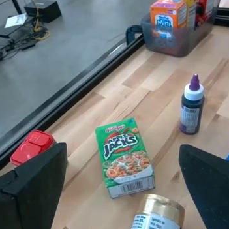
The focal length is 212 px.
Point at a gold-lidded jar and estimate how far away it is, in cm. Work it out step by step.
Pixel: (158, 214)
Edges: (138, 212), (184, 212)
Apparent size = 184 − 138 = 46 px
Actual size ≈ 5.8 cm
Depth = focal length × actual size ÷ apparent size = 212 × 5.8 ÷ 46 = 26.7 cm
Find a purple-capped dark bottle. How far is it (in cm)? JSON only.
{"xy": [190, 105], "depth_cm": 33.5}
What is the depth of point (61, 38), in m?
3.007
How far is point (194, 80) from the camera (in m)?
0.318
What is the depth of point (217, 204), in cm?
7.7
